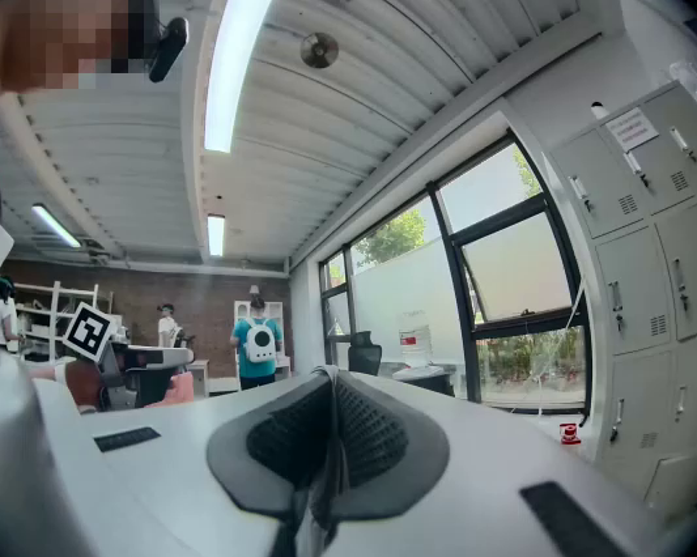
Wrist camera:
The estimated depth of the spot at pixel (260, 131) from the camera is 1.50m.
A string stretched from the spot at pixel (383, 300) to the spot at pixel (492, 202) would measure 1.76m.
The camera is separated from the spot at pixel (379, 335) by 2.77m.
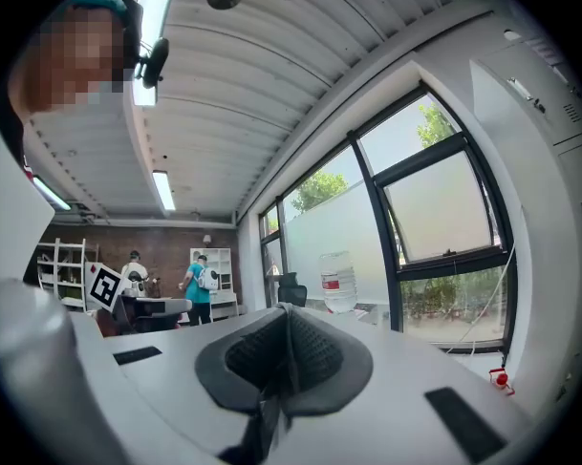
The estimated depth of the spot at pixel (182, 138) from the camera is 1.49m.
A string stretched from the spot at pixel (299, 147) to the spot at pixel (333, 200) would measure 0.86m.
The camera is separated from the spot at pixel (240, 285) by 4.06m.
